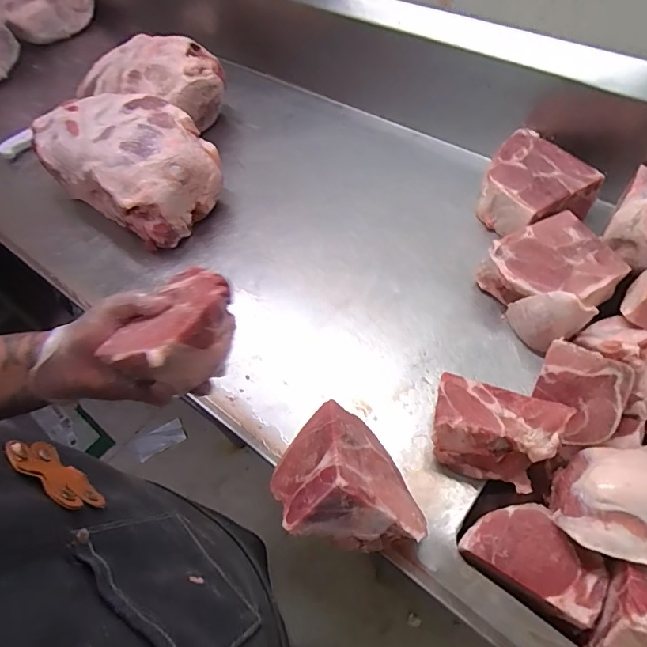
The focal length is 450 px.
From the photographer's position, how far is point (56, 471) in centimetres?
30.9

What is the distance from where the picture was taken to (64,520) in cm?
26.9

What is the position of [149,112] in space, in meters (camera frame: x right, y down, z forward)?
(-0.290, -0.352, 0.758)

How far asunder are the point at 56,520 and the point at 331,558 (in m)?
1.185

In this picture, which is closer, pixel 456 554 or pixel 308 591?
pixel 456 554

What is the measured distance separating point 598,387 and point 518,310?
0.474 feet

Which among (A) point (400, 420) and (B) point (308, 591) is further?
(B) point (308, 591)

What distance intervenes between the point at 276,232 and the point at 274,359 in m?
0.254

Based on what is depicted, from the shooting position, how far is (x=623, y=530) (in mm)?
428

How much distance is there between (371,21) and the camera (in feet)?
2.558

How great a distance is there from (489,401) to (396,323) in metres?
0.201

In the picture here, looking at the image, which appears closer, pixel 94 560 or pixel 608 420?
pixel 94 560

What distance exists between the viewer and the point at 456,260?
2.342ft

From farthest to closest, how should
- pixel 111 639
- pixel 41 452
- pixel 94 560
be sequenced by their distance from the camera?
pixel 41 452
pixel 94 560
pixel 111 639

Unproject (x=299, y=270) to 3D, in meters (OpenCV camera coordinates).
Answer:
(-0.039, -0.087, 0.735)

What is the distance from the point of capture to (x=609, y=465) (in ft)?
1.521

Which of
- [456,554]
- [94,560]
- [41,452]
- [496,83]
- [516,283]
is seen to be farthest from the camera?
[496,83]

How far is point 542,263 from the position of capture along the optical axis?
2.004ft

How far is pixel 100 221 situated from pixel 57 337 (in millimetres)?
538

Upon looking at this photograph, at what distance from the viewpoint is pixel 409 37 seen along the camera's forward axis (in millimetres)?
789

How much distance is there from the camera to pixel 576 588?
0.449 metres

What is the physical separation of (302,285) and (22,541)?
524mm

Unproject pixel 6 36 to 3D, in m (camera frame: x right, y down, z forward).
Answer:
(-0.777, -0.704, 1.113)
